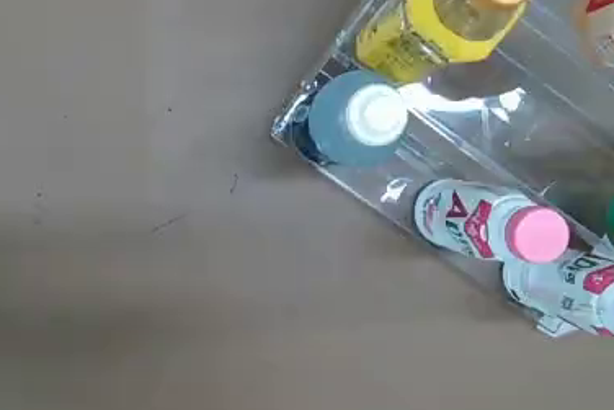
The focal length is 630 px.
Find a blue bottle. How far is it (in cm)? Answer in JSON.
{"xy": [351, 124], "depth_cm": 41.0}
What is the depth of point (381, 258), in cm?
63.9
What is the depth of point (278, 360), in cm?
64.6
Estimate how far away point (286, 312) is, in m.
0.642
